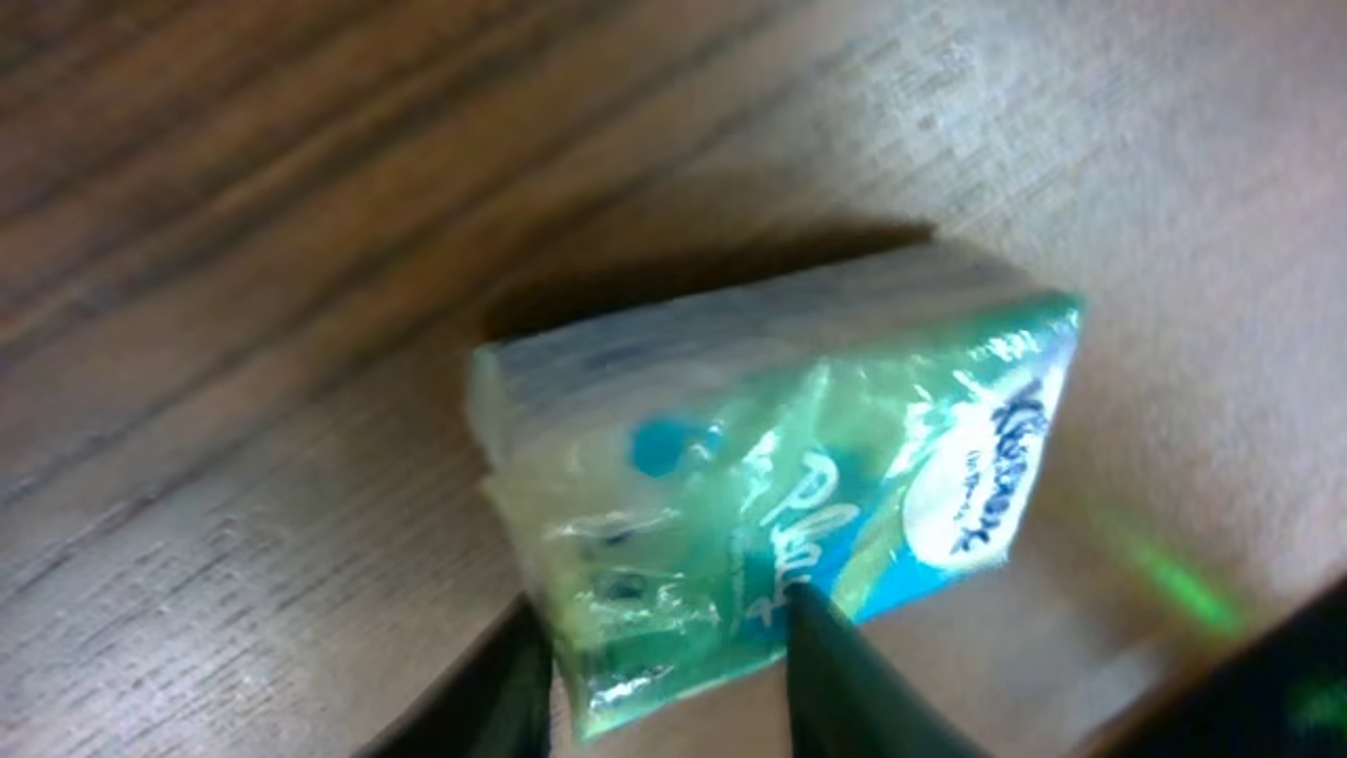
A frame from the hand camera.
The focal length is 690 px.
1. How wide is the green Kleenex pack, for grasping purposes? Answer in a sentence.
From the image, the width of the green Kleenex pack is estimated at 49mm.
2. What's the biggest dimension of the green Kleenex pack? Answer in a sentence.
The estimated length of the green Kleenex pack is 73mm.
